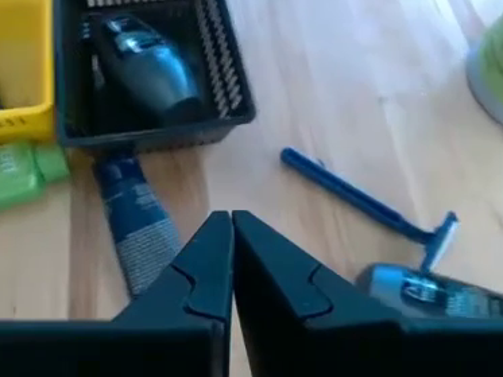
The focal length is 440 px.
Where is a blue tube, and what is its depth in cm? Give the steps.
Position in the image: (136, 222)
Edge pixels: (111, 228), (167, 212)
Size in the image = √((167 − 111)² + (228 − 212)²) = 58 px
True size ≈ 3.3 cm
Distance from the camera = focal length × true size ÷ size in the image = 440 × 3.3 ÷ 58 = 25.0 cm
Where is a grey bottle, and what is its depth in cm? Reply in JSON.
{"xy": [150, 67], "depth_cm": 27.2}
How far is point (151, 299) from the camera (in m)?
0.062
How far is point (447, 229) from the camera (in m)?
0.272
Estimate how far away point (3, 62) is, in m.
0.320
